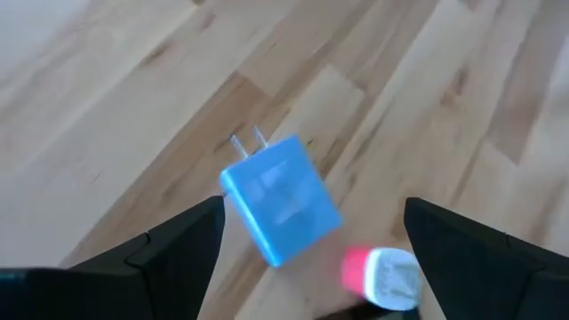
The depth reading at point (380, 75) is 21.5 centimeters.
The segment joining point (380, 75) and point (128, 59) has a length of 17.0 centimeters.
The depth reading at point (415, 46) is 23.1 centimeters.
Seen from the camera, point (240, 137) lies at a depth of 17.6 centimeters.
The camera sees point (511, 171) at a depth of 23.5 centimeters.
